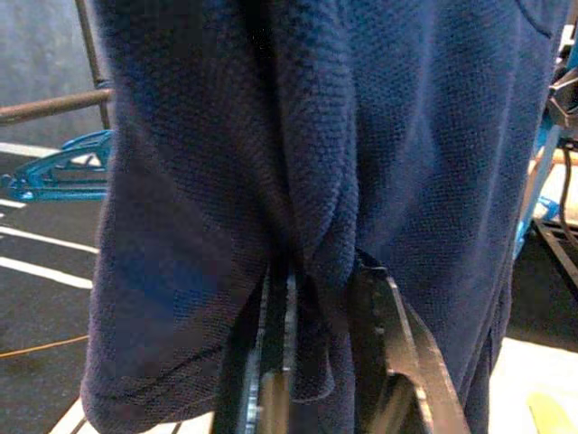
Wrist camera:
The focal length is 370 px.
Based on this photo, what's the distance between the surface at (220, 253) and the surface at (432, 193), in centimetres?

That's roughly 6 centimetres.

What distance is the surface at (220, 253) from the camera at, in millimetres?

That's 96 millimetres.

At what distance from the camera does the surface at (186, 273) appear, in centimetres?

About 10 centimetres from the camera.

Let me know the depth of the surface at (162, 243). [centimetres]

10 centimetres, roughly.

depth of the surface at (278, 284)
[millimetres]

Looks like 77 millimetres.

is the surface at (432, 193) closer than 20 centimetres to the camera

Yes.

